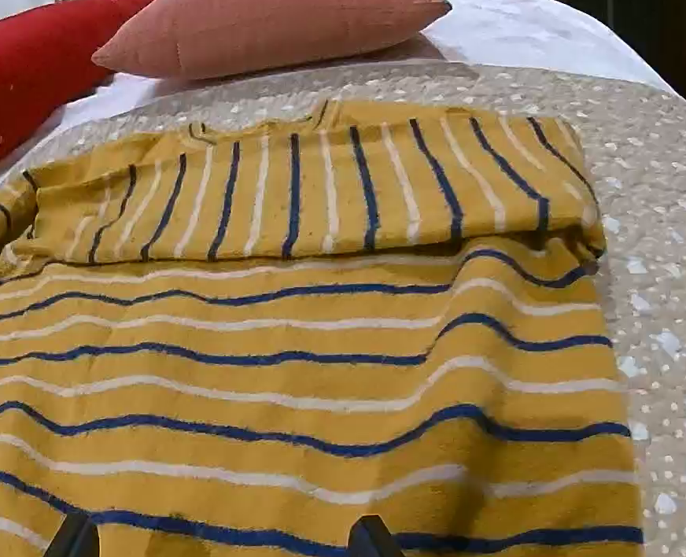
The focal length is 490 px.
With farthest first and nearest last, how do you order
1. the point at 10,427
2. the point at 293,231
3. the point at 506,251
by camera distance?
the point at 293,231 > the point at 506,251 > the point at 10,427

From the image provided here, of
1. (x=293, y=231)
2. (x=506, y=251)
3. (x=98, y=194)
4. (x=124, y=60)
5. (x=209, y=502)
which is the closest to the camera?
(x=209, y=502)

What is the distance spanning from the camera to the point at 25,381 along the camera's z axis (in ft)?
0.626

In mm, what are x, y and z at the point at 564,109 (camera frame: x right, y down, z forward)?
(212, -165, 402)

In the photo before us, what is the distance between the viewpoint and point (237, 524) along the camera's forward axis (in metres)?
0.127

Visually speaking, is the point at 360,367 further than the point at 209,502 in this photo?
Yes

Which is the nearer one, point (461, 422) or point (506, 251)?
point (461, 422)

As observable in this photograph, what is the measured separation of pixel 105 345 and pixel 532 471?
189 mm

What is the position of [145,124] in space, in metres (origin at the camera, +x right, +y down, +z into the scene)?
(-0.204, -0.179, 0.485)

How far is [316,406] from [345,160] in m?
0.180

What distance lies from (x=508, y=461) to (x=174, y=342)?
143 mm

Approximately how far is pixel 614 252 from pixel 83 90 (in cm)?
80.2

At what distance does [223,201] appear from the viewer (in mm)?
285

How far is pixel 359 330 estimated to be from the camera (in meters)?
0.198

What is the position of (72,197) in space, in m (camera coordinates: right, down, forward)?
(-0.194, -0.069, 0.318)

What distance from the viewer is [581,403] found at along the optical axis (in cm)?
16.2

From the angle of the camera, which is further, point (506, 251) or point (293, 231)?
point (293, 231)

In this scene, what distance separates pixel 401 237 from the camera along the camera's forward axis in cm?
22.8

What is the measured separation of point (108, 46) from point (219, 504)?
1.838 ft

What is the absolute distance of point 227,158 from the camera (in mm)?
327

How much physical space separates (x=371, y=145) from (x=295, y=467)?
0.225 meters

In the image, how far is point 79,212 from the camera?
0.998ft

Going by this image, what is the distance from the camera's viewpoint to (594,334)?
0.186 m
